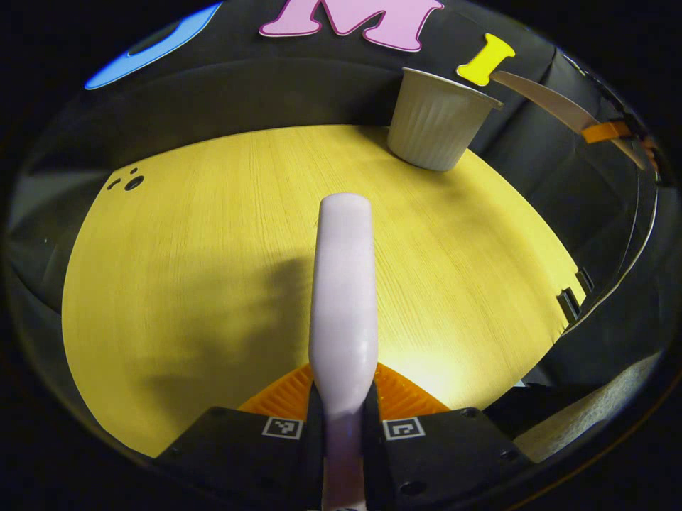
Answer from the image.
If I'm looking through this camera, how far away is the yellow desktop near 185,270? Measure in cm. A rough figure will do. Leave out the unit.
22
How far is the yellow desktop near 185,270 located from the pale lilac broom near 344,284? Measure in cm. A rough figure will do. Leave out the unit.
21
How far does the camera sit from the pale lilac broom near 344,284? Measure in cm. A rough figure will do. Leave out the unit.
12
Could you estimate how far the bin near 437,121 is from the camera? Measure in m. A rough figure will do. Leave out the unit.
0.32
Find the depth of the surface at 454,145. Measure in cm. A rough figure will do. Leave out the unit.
36
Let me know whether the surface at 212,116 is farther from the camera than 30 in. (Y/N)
N.
